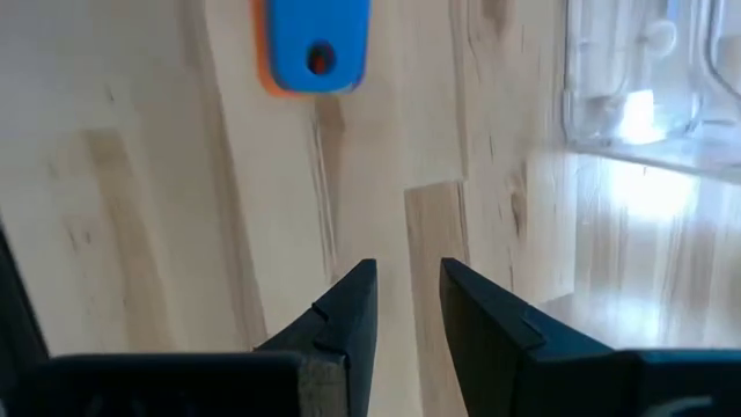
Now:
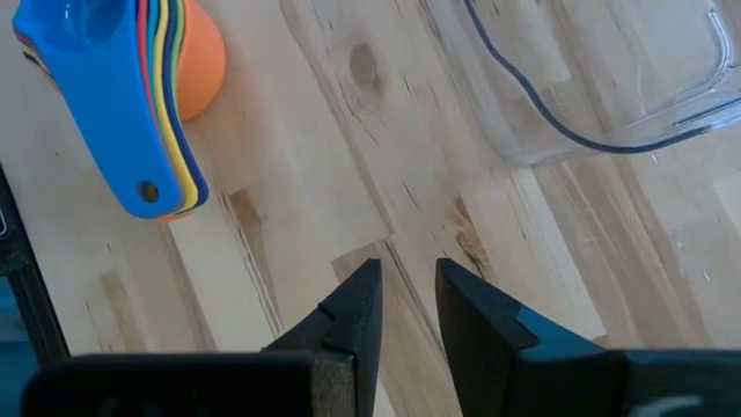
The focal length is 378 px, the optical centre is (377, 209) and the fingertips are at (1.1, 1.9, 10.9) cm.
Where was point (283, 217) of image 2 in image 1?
[368, 130]
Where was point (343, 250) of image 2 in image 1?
[418, 182]
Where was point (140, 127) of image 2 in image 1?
out of view
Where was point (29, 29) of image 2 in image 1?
out of view
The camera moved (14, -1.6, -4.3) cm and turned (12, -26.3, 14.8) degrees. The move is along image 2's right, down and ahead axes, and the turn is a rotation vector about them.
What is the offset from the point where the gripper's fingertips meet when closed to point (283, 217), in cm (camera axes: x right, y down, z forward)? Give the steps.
In image 1: (368, 130)
Lens distortion: small
Corrected for the turn = (368, 130) rotated by (-12, 26.3, -14.8) degrees = (538, 189)
Parallax in x = 538 − 283 = 255 px
Pixels from centre = 538 − 377 = 161 px
Depth = (focal length × move right − pixels from centre × move ahead) / parallax = (378 × 14 − 161 × (-4.3)) / 255 = (5292 − (-692.3)) / 255 = 5984.3 / 255 = 23.5 cm
Right of the camera = (x − centre x) × depth / focal length = (283 − 377) × 23.5 / 378 = -5.8 cm
Down from the camera = (y − centre y) × depth / focal length = (217 − 209) × 23.5 / 378 = 0.5 cm
Offset = (right, down, depth) − fingertips = (-5.8, 0.5, 23.5) − (1.1, 1.9, 10.9) = (-6.9, -1.4, 12.6) cm
Would the fingertips close on that exact spot? no
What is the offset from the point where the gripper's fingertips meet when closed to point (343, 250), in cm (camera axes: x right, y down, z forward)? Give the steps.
In image 1: (418, 182)
Lens distortion: small
Corrected for the turn = (418, 182) rotated by (-12, 26.3, -14.8) degrees = (617, 227)
Parallax in x = 617 − 343 = 274 px
Pixels from centre = 617 − 377 = 240 px
Depth = (focal length × move right − pixels from centre × move ahead) / parallax = (378 × 14 − 240 × (-4.3)) / 274 = (5292 − (-1032)) / 274 = 6324 / 274 = 23.1 cm
Right of the camera = (x − centre x) × depth / focal length = (343 − 377) × 23.1 / 378 = -2.1 cm
Down from the camera = (y − centre y) × depth / focal length = (250 − 209) × 23.1 / 378 = 2.5 cm
Offset = (right, down, depth) − fingertips = (-2.1, 2.5, 23.1) − (1.1, 1.9, 10.9) = (-3.2, 0.6, 12.2) cm
Would the fingertips close on that exact spot? no
